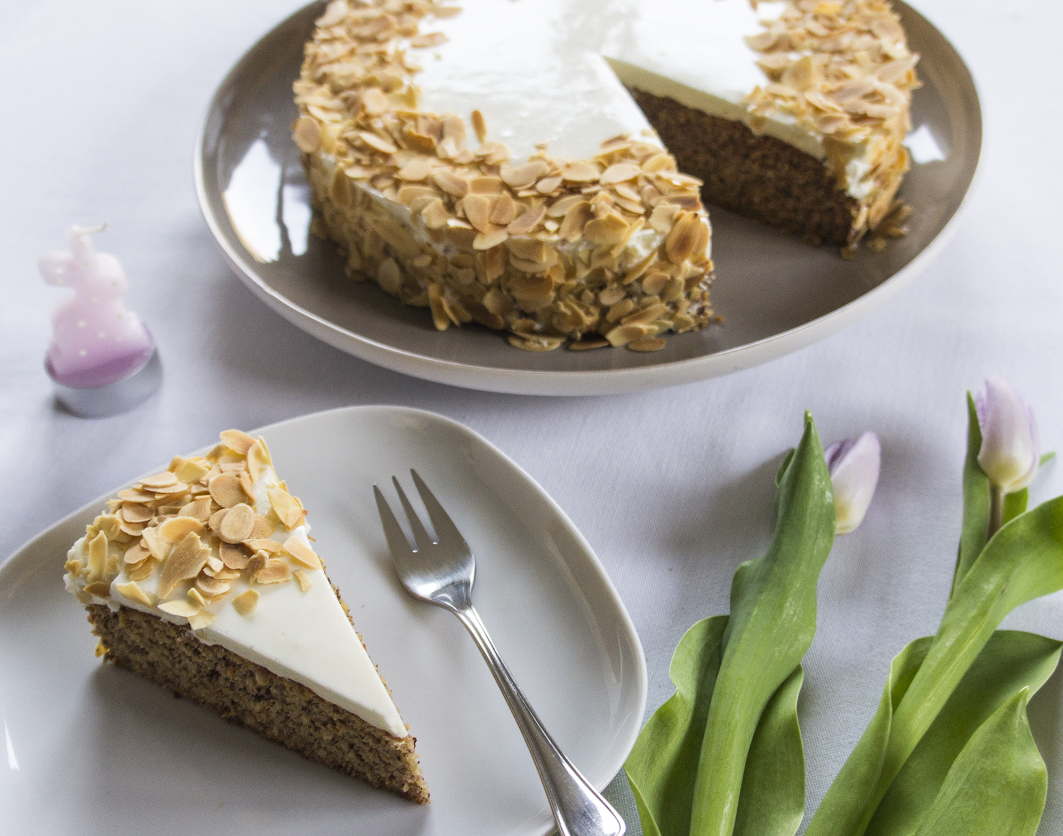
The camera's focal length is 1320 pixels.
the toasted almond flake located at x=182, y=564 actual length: 1.9cm.
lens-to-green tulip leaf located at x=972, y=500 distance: 38.9cm.
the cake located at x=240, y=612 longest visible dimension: 12.0cm.
